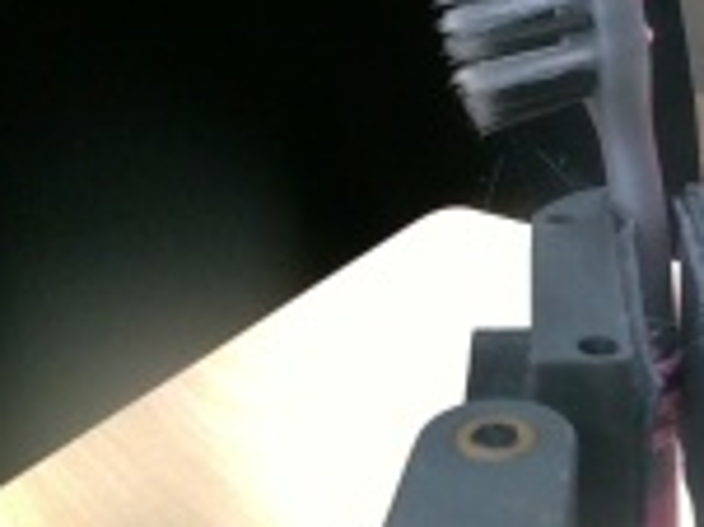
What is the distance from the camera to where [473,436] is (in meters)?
0.070

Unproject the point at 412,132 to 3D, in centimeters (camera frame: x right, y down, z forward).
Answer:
(10.4, -21.4, 166.4)

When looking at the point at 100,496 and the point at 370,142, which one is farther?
the point at 370,142

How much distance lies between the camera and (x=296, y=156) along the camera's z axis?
61.33 inches

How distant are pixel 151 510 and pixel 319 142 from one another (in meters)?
1.086

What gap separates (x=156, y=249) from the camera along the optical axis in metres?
1.467

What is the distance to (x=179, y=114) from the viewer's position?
1.449 meters

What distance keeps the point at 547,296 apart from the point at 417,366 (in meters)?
0.474

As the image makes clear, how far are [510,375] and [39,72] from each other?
1.338 m

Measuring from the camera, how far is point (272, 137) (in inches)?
60.21

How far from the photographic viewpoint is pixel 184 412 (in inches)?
23.73

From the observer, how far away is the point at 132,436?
600 millimetres

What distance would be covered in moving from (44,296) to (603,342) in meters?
1.381

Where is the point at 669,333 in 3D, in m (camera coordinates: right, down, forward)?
(0.031, 0.007, 0.097)

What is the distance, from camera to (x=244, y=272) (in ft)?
5.070

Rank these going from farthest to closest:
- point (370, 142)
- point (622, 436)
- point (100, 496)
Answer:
point (370, 142) → point (100, 496) → point (622, 436)

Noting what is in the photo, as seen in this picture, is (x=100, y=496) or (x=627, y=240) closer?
(x=627, y=240)

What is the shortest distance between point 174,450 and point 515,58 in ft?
1.652

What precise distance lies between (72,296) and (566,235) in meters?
1.376

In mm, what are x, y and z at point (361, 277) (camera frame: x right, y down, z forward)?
(9, 9, 670)

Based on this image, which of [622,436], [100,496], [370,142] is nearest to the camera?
[622,436]

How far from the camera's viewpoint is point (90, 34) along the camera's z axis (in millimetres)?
1364
